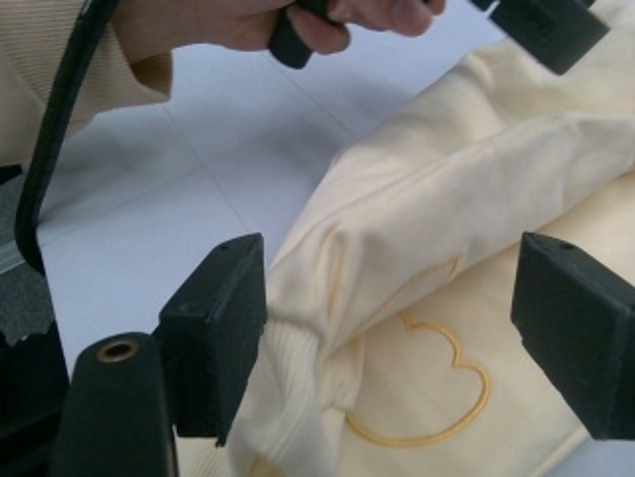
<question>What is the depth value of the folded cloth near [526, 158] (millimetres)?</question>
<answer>173 millimetres</answer>
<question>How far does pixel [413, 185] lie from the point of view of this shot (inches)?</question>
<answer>6 inches</answer>
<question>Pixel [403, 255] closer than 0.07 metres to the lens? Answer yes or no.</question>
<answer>no</answer>
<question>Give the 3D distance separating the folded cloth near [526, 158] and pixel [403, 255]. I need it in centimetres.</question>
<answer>7 centimetres</answer>
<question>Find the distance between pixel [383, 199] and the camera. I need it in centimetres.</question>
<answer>16 centimetres</answer>
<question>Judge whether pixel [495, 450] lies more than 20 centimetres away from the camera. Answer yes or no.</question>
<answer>no</answer>
